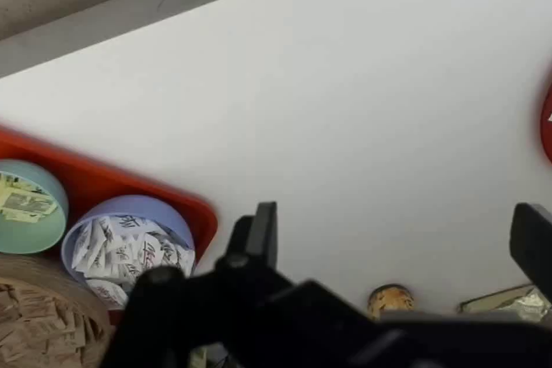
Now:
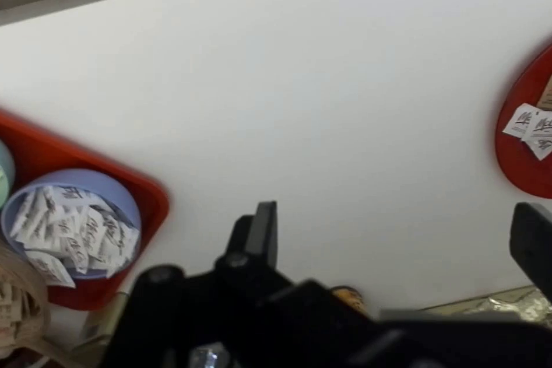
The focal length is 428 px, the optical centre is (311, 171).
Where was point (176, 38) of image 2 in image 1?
[216, 59]
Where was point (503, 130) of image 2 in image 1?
[549, 118]
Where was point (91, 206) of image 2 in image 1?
[148, 232]
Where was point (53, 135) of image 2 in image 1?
[100, 164]
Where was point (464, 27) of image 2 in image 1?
[504, 19]
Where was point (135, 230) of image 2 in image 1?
[191, 251]
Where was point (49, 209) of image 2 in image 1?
[107, 238]
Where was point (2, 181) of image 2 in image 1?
[56, 213]
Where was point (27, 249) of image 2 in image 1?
[87, 278]
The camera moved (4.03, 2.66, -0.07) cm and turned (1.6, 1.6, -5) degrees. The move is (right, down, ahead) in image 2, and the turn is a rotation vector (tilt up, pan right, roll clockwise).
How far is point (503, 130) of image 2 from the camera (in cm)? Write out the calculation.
In image 1: (549, 118)
Lens distortion: small
Without the rotation = (549, 118) rotated by (-1.6, -1.6, 5) degrees = (536, 151)
Parallax in x = 536 - 503 = 33 px
Pixels from centre = 536 - 311 = 225 px
Depth = (focal length * move right - pixels from centre * move ahead) / parallax = (428 * 4.03 - 225 * (-0.07)) / 33 = (1724.84 - (-15.75)) / 33 = 1740.59 / 33 = 52.7 cm
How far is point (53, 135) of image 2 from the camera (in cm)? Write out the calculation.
In image 1: (100, 164)
Lens distortion: small
Without the rotation = (100, 164) rotated by (-1.6, -1.6, 5) degrees = (86, 157)
Parallax in x = 86 - 53 = 33 px
Pixels from centre = 86 - 311 = -225 px
Depth = (focal length * move right - pixels from centre * move ahead) / parallax = (428 * 4.03 - (-225) * (-0.07)) / 33 = (1724.84 - 15.75) / 33 = 1709.09 / 33 = 51.8 cm
